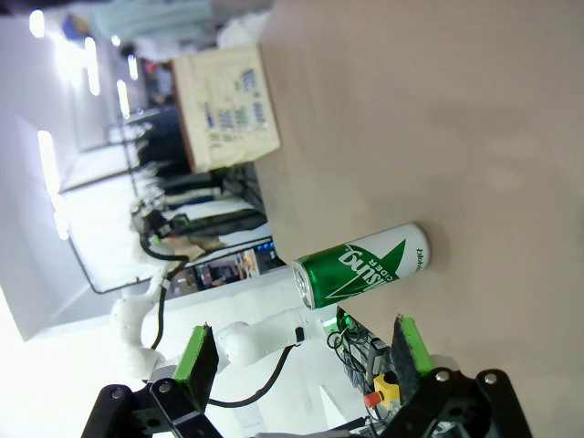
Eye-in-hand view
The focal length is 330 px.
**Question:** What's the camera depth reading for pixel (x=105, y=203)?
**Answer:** 207.4 cm

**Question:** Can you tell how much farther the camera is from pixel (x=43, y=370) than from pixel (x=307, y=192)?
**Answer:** 91.6 cm

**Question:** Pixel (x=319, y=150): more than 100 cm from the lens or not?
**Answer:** No

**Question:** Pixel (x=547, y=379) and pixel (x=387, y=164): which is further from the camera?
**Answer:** Pixel (x=387, y=164)

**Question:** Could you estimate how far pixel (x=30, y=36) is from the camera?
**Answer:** 232.3 cm

